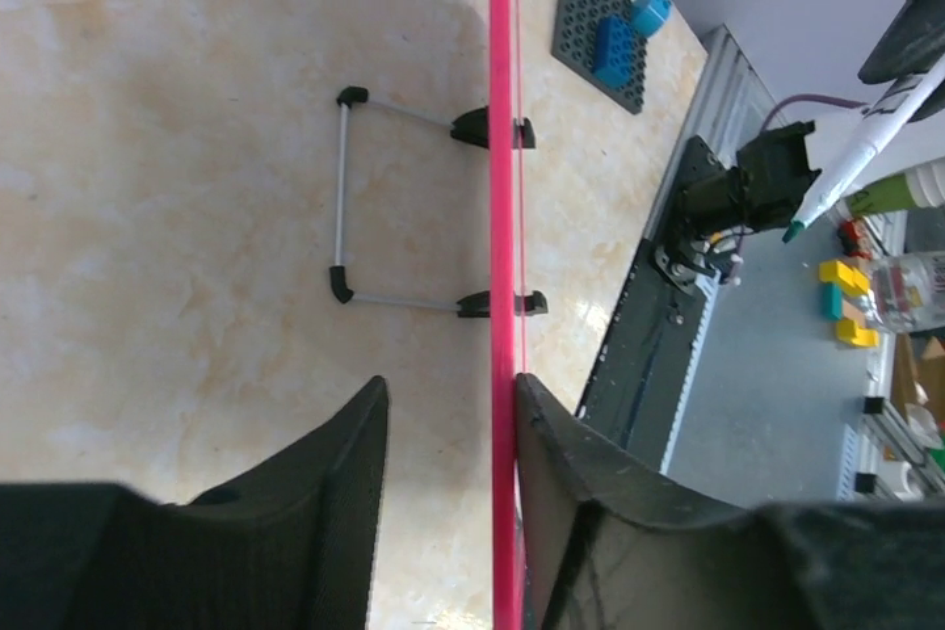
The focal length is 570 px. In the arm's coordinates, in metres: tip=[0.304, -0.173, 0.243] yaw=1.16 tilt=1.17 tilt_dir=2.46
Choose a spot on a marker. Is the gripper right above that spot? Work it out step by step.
Marker: pixel (889, 114)
Where the gripper would land: (247, 419)
Gap right in the image ≈ 0.109 m
Gap up in the image ≈ 0.081 m
Image right, in the arm's axes = (cos(yaw), sin(yaw)) = (cos(1.16), sin(1.16)) = (0.399, 0.917)
Image up, in the arm's axes = (-sin(yaw), cos(yaw)) = (-0.917, 0.399)
Move = gap right * image right + gap up * image up = 0.109 * (0.399, 0.917) + 0.081 * (-0.917, 0.399) = (-0.031, 0.132) m
Goal = tip + move = (0.304, -0.173) + (-0.031, 0.132) = (0.273, -0.041) m
Length of the move = sqrt((-0.031)^2 + 0.132^2) = 0.136 m
Lined up (within 0.02 m)? 0.136 >= 0.02, so no
